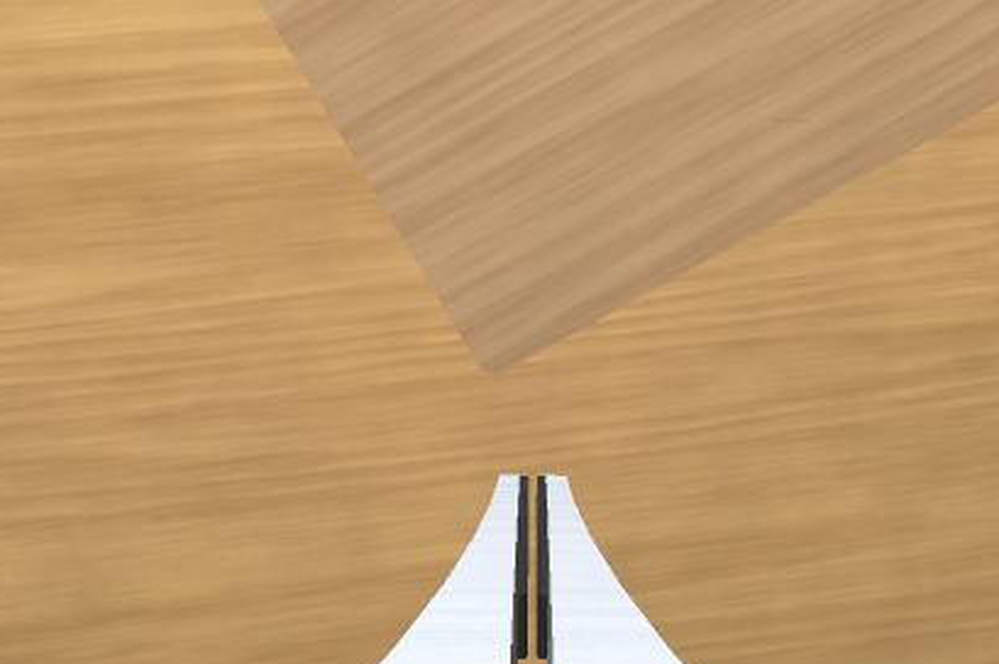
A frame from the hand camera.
how far is the hand from point (494, 155) at the finger tips
A. 27.6 centimeters
B. 19.5 centimeters
B.
